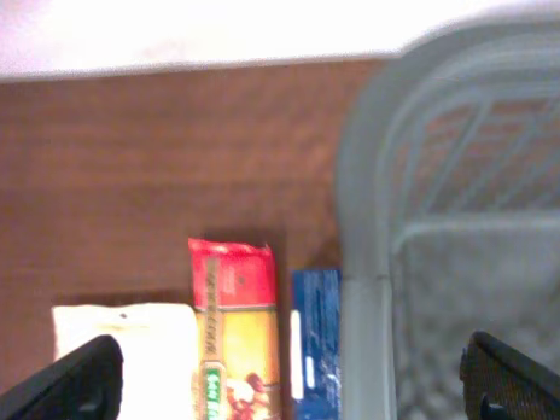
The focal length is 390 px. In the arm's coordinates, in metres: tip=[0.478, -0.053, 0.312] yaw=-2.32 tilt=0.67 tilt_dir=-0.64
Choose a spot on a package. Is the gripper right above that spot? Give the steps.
Package: at (235, 388)
Where the gripper would land: (328, 315)
Offset right in the image ~ -0.092 m
Offset up in the image ~ -0.072 m
Image right, in the arm's axes = (cos(yaw), sin(yaw)) = (cos(-2.32), sin(-2.32)) = (-0.681, -0.732)
Image up, in the arm's axes = (-sin(yaw), cos(yaw)) = (0.732, -0.681)
Move = offset right * image right + offset up * image up = -0.092 * (-0.681, -0.732) + (-0.072) * (0.732, -0.681) = (0.010, 0.116) m
Goal = tip + move = (0.478, -0.053) + (0.010, 0.116) = (0.488, 0.063) m
Length of the move = sqrt(0.010**2 + 0.116**2) = 0.116 m
Lined up (within 0.02 m)? 0.116 >= 0.02, so no
